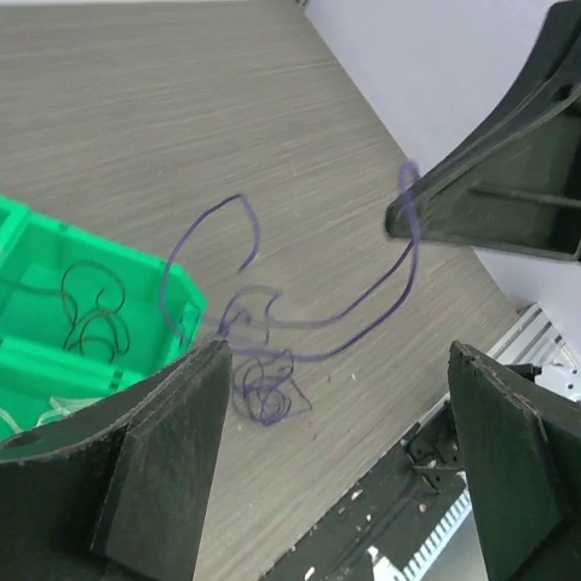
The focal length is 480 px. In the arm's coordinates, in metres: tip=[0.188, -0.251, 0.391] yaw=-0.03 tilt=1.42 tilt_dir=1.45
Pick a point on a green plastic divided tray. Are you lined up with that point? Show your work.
Green plastic divided tray: pixel (64, 326)
Spot straight below the gripper: (145, 490)
Error right in the image ~ -0.101 m
Error up in the image ~ 0.139 m
Image right, in the arm's axes = (cos(yaw), sin(yaw)) = (cos(-0.03), sin(-0.03)) = (1.000, -0.030)
Image up, in the arm's axes = (-sin(yaw), cos(yaw)) = (0.030, 1.000)
Move = error right * image right + error up * image up = -0.101 * (1.000, -0.030) + 0.139 * (0.030, 1.000) = (-0.097, 0.142) m
New position = tip + move = (0.188, -0.251) + (-0.097, 0.142) = (0.091, -0.109) m
Distance to move = sqrt((-0.097)**2 + 0.142**2) = 0.172 m
Lined up (within 0.02 m)? 0.172 >= 0.02, so no
